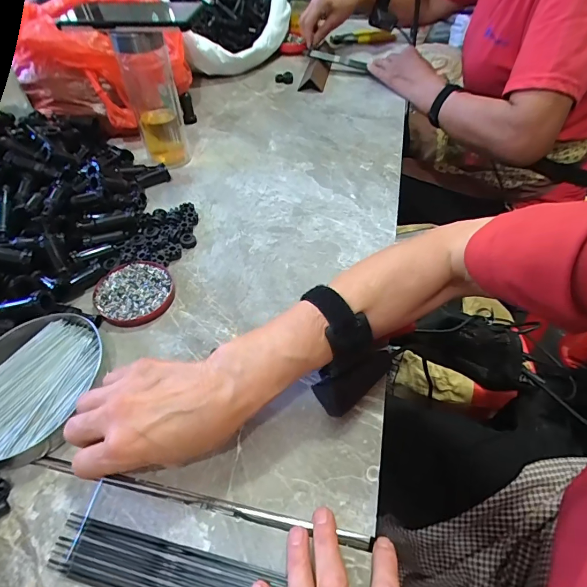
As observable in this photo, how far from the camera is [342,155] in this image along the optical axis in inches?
23.23

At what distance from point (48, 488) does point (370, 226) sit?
0.419 meters

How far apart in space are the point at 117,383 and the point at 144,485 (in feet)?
0.285

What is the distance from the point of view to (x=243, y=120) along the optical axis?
0.659 metres

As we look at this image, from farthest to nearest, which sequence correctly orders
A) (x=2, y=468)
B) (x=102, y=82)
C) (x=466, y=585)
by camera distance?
(x=102, y=82)
(x=466, y=585)
(x=2, y=468)

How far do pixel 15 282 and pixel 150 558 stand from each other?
0.911ft

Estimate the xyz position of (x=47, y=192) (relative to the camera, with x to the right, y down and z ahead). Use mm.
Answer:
(-290, -120, 451)

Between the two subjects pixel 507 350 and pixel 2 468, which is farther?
pixel 507 350

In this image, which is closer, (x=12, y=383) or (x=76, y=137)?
(x=12, y=383)

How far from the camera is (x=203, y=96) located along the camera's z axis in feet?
2.394

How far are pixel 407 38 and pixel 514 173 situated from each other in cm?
40.0

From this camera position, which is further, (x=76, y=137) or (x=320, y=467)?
(x=76, y=137)

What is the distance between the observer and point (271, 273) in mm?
439

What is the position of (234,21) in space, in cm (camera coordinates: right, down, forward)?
(-12.5, -58.1, 81.5)

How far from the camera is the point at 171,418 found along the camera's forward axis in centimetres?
25.5

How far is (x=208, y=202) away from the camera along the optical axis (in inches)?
20.46

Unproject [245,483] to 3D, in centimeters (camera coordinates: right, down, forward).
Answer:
(-3.7, 14.8, 29.8)

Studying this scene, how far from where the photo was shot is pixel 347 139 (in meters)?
0.620

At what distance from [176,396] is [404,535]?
0.372 metres

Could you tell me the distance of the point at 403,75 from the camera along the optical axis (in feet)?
2.291

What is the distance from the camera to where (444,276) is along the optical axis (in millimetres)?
305

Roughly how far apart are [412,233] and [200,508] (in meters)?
0.647

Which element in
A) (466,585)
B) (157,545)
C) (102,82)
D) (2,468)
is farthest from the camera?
(102,82)
